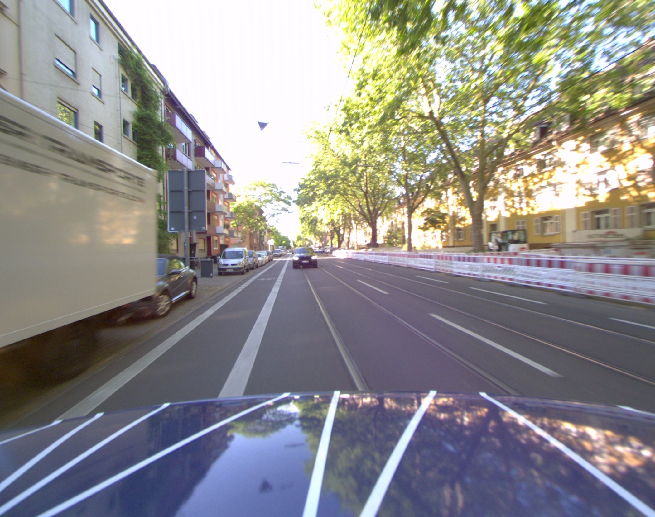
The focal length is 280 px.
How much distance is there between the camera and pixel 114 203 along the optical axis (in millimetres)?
4413

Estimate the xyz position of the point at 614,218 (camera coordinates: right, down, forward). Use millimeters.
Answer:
(20543, -2846, 19380)

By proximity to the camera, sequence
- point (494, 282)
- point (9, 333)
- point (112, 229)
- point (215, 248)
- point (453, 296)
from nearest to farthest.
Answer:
point (9, 333), point (112, 229), point (453, 296), point (494, 282), point (215, 248)

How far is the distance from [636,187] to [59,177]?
28.2 meters

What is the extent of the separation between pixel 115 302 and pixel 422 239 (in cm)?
5060

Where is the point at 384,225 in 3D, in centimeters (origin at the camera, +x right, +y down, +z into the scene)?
(1508, -868, 7364)

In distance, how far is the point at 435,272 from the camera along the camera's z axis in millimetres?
16070

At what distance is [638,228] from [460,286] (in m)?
16.9

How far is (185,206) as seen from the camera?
11.3 m

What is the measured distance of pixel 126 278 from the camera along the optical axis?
4.78 m

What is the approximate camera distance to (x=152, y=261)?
5.60 m

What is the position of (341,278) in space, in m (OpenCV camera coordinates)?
(0.81, 1.06, 15.52)

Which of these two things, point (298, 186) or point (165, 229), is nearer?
point (165, 229)

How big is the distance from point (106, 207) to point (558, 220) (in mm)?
30511

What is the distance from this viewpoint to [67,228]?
355 centimetres

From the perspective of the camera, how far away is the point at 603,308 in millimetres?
7281

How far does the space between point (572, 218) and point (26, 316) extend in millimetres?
30517

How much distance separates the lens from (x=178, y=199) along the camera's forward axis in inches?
454

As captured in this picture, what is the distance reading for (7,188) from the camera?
280 cm

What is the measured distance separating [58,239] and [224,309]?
17.3ft

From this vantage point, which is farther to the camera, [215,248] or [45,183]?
[215,248]

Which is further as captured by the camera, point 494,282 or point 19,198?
point 494,282

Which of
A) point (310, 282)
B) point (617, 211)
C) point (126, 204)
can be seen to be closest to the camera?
point (126, 204)
